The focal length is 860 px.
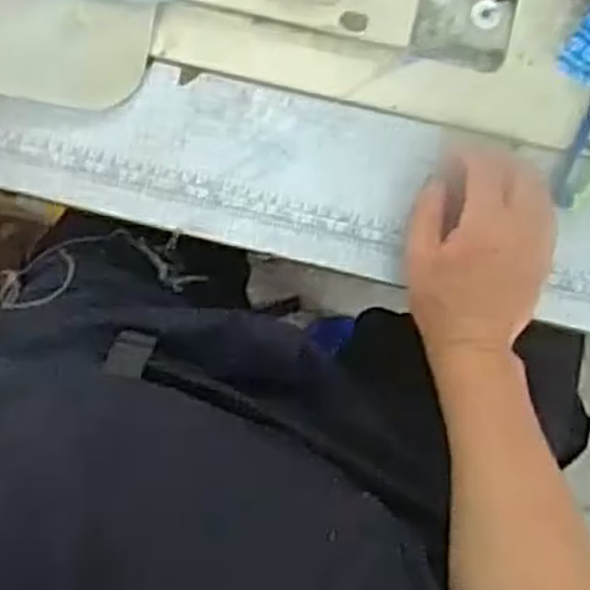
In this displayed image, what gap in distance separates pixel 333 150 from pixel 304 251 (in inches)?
2.89

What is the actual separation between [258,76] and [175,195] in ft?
0.339

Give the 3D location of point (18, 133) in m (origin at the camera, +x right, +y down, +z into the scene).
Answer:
(-0.199, -0.117, 0.611)

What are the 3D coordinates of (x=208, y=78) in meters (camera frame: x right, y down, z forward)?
(-0.062, -0.155, 0.603)

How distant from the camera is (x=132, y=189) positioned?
61.2 cm

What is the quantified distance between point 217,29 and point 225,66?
27 millimetres

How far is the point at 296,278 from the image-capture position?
1.361 metres

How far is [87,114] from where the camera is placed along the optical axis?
2.002ft

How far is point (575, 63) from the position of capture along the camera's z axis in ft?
1.897

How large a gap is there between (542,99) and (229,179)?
0.742ft

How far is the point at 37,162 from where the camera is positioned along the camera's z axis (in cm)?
61.2

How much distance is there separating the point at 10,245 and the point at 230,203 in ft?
0.735

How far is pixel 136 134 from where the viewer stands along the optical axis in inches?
23.96

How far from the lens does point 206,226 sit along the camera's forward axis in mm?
611

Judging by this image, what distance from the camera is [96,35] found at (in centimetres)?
58.7

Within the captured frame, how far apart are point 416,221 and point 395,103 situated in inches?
3.43

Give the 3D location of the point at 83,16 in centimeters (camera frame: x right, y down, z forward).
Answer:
(-14.8, -19.4, 58.3)

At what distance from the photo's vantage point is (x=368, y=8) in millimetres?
577
